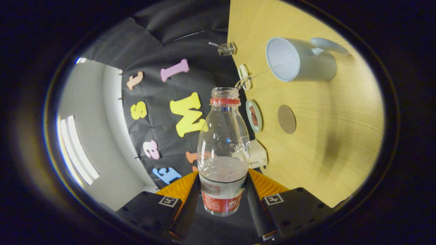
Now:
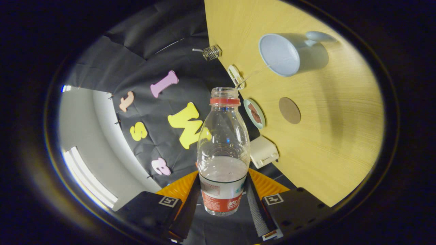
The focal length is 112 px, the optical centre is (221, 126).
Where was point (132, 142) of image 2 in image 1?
[130, 120]
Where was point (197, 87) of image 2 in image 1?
[205, 79]
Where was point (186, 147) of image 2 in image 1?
[181, 135]
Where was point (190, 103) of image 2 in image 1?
[194, 93]
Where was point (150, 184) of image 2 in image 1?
[137, 166]
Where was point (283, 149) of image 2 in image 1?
[273, 157]
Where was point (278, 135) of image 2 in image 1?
[270, 141]
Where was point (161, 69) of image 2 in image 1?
[175, 56]
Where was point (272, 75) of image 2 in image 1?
[278, 81]
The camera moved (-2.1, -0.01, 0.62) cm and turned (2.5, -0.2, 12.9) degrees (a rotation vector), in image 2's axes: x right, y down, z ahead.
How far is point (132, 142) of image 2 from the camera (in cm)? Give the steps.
In image 1: (130, 120)
Lens distortion: too large to triangulate
Depth by eye ≈ 102.9 cm
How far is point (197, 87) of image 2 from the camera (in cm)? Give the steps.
In image 1: (205, 79)
Lens distortion: too large to triangulate
Depth by eye ≈ 81.1 cm
